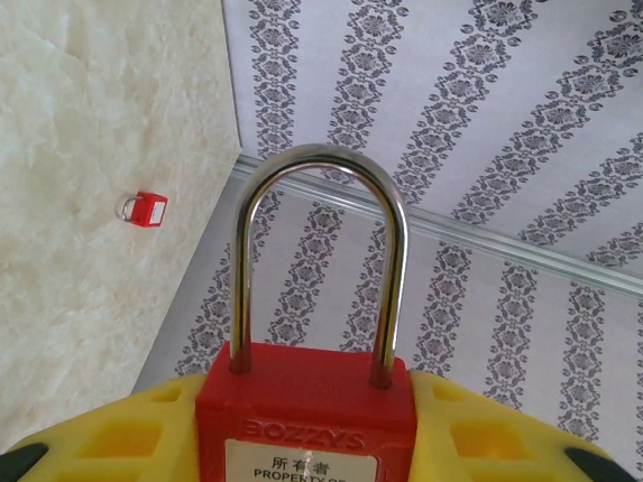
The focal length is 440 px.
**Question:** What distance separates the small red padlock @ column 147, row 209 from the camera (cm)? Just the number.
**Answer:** 50.5

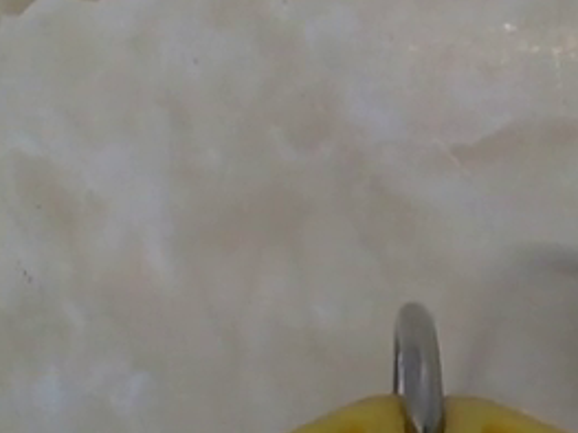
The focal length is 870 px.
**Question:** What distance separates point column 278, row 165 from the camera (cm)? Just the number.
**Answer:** 14.1

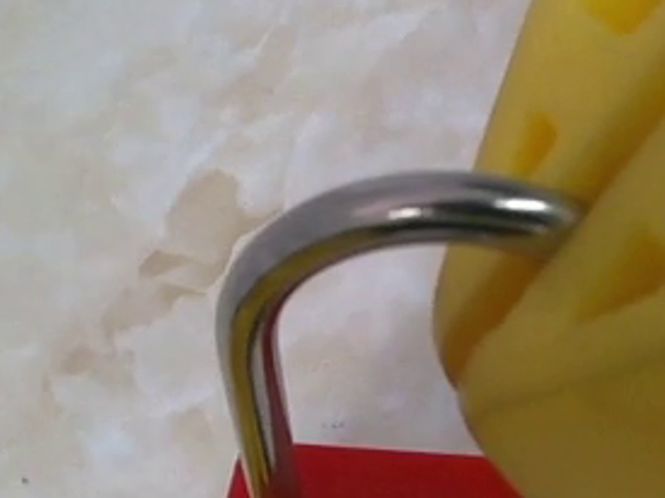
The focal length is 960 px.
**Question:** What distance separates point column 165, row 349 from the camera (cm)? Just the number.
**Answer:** 28.5

